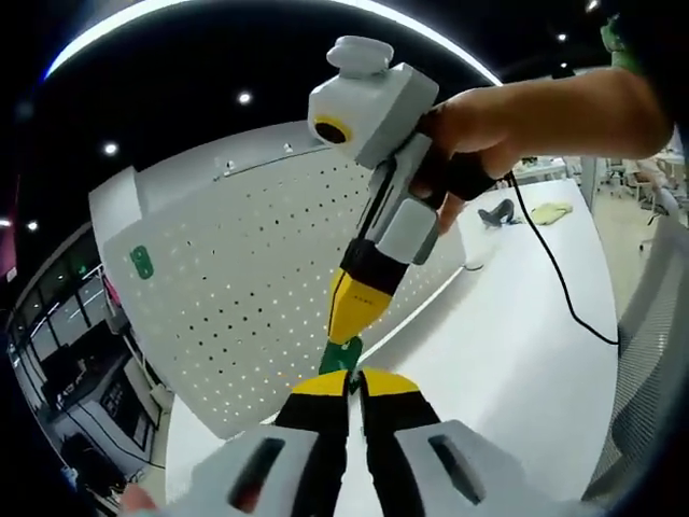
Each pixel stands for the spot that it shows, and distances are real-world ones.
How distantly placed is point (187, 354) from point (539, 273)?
0.67 m

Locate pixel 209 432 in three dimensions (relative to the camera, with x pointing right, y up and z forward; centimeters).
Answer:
(-27.3, -32.7, 28.4)

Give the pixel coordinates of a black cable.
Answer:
(561,279)

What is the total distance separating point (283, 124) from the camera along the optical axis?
272.4 centimetres

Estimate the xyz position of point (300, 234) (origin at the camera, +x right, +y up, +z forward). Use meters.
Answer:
(-0.074, 0.044, 0.335)

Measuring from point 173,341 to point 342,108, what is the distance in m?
0.33

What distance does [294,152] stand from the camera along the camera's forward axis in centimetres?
221.3

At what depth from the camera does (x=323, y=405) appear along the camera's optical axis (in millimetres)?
70

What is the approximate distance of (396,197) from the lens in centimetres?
10.6

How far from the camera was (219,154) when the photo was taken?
2.27 metres

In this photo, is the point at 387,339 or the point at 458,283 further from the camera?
the point at 458,283

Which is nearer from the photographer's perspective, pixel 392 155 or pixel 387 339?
pixel 392 155

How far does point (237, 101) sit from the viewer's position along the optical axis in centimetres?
197.9

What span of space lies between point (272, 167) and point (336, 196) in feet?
0.38

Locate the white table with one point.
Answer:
[517, 323]

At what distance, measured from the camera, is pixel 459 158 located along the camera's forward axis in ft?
0.46

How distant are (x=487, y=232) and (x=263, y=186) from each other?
806mm

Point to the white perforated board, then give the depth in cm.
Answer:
(248, 279), 29.3 cm

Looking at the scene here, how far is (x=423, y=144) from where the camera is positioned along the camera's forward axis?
0.335 ft

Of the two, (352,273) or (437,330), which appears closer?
(352,273)
